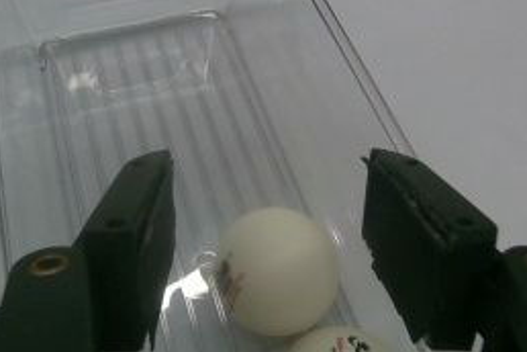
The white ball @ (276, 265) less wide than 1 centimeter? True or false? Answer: False.
